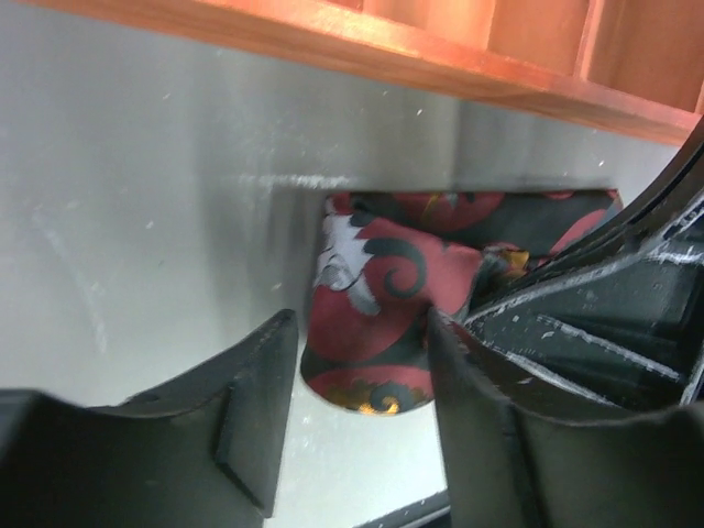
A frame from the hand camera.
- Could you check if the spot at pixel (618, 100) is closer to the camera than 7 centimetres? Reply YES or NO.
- NO
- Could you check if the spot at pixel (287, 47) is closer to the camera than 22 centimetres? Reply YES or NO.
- YES
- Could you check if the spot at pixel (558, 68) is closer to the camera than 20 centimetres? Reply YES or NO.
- YES
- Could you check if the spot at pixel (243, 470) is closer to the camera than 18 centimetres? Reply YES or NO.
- YES
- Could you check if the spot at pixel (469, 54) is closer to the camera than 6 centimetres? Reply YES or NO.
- NO
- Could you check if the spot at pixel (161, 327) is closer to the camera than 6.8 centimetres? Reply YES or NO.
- NO
